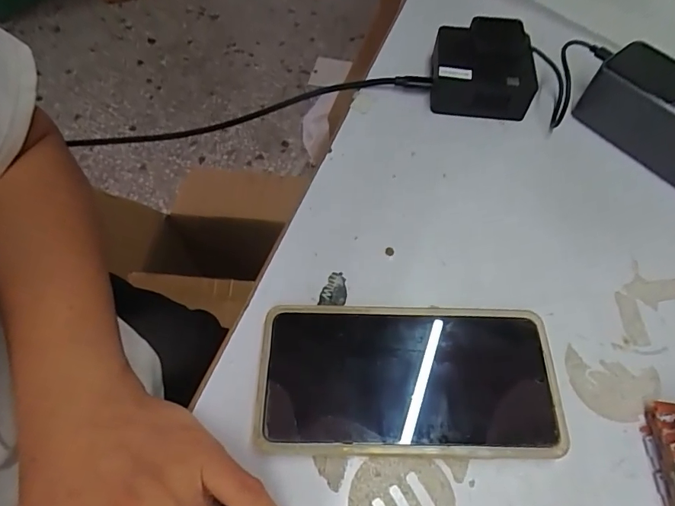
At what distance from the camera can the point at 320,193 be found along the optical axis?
36.3 cm

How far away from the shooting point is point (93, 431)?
22.1cm

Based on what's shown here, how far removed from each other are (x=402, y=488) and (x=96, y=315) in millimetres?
197

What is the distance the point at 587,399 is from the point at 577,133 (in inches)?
8.16

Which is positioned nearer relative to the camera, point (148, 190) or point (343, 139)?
point (343, 139)

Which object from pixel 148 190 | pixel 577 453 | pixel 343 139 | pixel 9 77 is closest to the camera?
pixel 577 453

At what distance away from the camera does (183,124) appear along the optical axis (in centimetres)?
139.3

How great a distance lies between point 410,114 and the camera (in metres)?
0.35

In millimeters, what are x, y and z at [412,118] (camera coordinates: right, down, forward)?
(60, -108, 353)

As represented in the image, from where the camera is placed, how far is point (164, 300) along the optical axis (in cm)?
50.8

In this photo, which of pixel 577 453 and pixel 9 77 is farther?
pixel 9 77

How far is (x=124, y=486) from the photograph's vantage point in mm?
201

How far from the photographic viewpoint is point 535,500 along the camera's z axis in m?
0.24

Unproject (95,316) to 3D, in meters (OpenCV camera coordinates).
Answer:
(-0.140, 0.036, 0.260)

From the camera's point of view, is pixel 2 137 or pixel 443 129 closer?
pixel 2 137

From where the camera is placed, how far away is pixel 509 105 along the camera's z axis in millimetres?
355

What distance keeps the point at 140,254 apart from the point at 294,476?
25.81 inches

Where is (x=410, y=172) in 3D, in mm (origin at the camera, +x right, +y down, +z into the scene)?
(58, -64, 349)

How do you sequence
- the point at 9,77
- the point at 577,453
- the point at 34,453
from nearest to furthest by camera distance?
1. the point at 34,453
2. the point at 577,453
3. the point at 9,77

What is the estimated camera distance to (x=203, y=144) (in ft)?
4.57

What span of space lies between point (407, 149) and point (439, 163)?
1.06 inches

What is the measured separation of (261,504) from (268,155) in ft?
4.00

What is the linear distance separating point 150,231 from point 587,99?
2.265ft
